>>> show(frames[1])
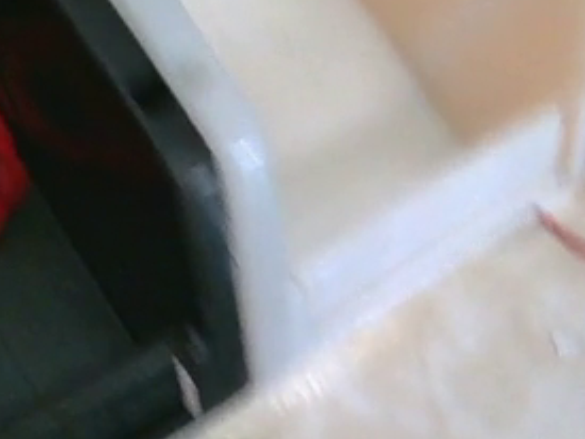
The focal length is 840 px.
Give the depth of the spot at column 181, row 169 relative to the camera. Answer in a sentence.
The spot at column 181, row 169 sits 0.151 m from the camera.

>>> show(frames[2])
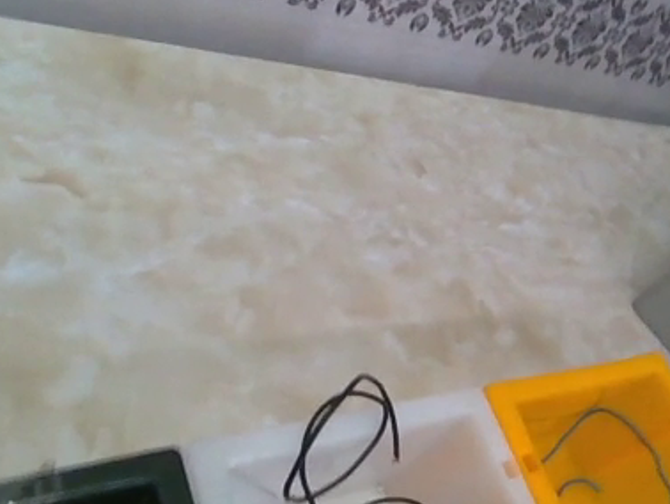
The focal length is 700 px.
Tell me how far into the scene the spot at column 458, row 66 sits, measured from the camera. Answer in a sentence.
The range from the camera to the spot at column 458, row 66 is 0.541 m.

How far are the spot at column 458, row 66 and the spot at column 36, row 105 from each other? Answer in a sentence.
As the crow flies, the spot at column 458, row 66 to the spot at column 36, row 105 is 0.308 m.

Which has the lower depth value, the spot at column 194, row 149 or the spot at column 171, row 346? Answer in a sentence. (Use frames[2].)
Of the spot at column 194, row 149 and the spot at column 171, row 346, nearest the camera position is the spot at column 171, row 346.

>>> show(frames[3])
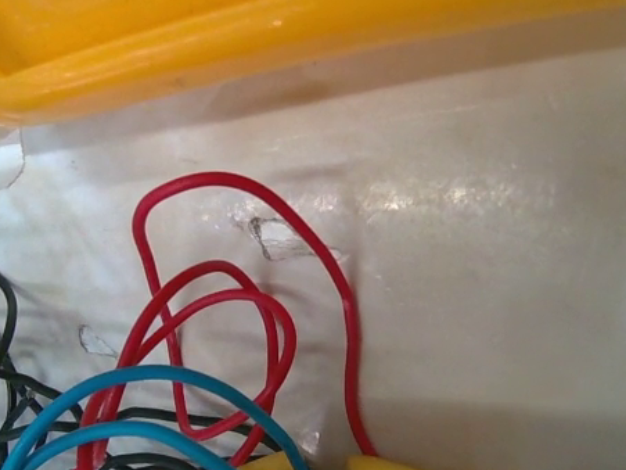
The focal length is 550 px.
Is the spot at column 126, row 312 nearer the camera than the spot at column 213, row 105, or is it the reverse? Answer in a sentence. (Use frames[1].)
The nearer to the camera, of the spot at column 126, row 312 and the spot at column 213, row 105, is the spot at column 213, row 105.

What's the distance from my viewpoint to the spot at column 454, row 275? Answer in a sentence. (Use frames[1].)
The photo places the spot at column 454, row 275 at a depth of 0.256 m.

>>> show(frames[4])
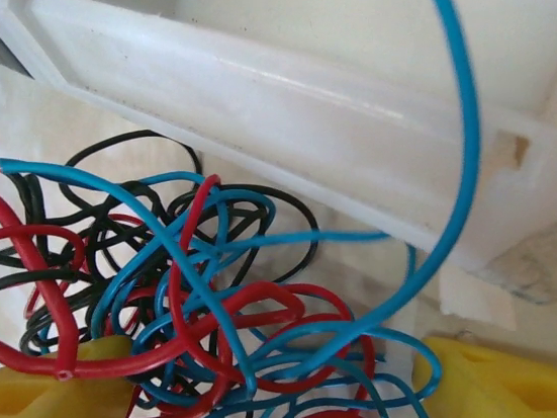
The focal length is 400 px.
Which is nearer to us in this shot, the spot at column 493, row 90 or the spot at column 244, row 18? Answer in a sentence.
Looking at the spot at column 493, row 90 and the spot at column 244, row 18, what sits nearer the lens is the spot at column 493, row 90.

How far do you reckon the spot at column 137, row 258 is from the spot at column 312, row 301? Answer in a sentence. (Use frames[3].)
The straight-line distance between the spot at column 137, row 258 and the spot at column 312, row 301 is 0.038 m.

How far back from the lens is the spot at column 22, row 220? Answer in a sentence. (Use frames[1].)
The depth of the spot at column 22, row 220 is 0.213 m.

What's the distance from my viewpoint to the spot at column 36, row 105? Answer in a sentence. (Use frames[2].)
From the look of it, the spot at column 36, row 105 is 0.367 m from the camera.

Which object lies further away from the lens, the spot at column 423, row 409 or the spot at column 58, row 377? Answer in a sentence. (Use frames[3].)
Comparing the spot at column 423, row 409 with the spot at column 58, row 377, the object at greater depth is the spot at column 58, row 377.

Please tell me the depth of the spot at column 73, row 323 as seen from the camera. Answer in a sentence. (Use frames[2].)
The camera is separated from the spot at column 73, row 323 by 0.303 m.

